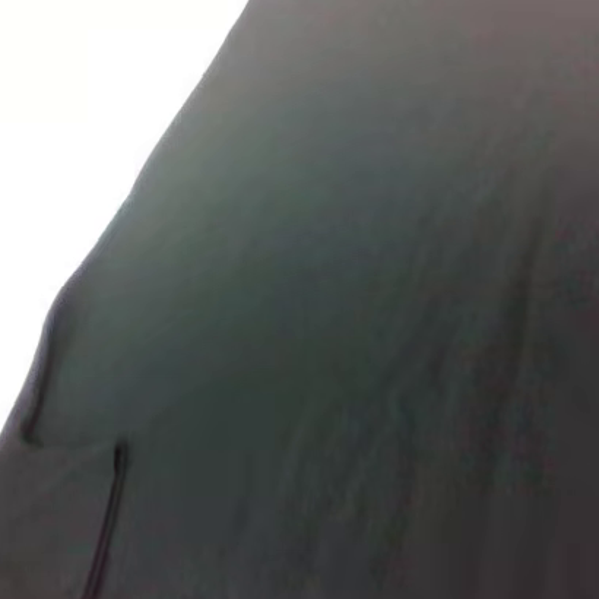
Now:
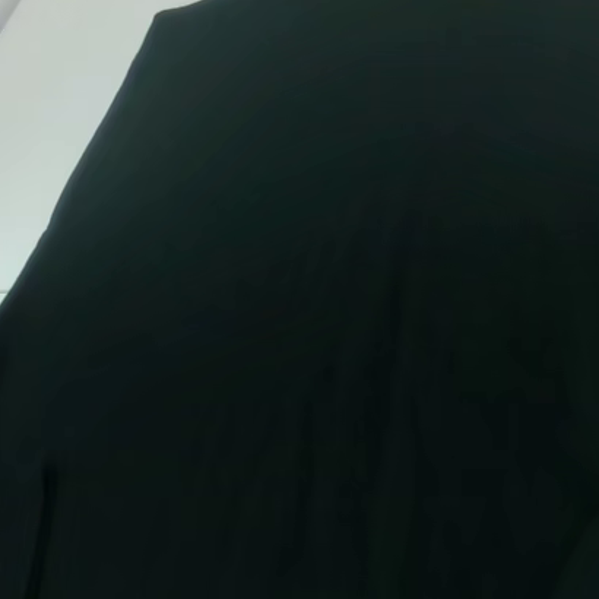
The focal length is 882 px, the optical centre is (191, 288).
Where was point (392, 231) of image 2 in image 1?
[515, 240]
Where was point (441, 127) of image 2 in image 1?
[578, 133]
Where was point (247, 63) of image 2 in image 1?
[357, 44]
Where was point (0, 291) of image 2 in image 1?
[74, 257]
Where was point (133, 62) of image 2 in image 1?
[231, 32]
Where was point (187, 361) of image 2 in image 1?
[276, 353]
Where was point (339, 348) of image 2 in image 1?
[449, 359]
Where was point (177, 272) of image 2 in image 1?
[268, 258]
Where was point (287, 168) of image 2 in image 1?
[397, 160]
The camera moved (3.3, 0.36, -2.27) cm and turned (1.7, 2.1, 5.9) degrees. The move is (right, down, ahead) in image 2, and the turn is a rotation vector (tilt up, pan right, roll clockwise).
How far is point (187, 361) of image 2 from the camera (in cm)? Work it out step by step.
In image 1: (276, 353)
Lens distortion: small
Without the rotation = (276, 353) rotated by (-1.7, -2.1, -5.9) degrees = (251, 372)
Shift in x = 251 − 187 = 64 px
Pixels from centre = 251 − 191 = 60 px
Depth = (focal length × move right − pixels from centre × move ahead) / shift = (882 × 3.3 − 60 × (-2.27)) / 64 = (2910.6 − (-136.2)) / 64 = 3046.8 / 64 = 47.6 cm
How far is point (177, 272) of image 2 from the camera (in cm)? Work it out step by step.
In image 1: (268, 258)
Lens distortion: small
Without the rotation = (268, 258) rotated by (-1.7, -2.1, -5.9) degrees = (233, 278)
Shift in x = 233 − 177 = 56 px
Pixels from centre = 233 − 191 = 42 px
Depth = (focal length × move right − pixels from centre × move ahead) / shift = (882 × 3.3 − 42 × (-2.27)) / 56 = (2910.6 − (-95.34)) / 56 = 3005.94 / 56 = 53.7 cm
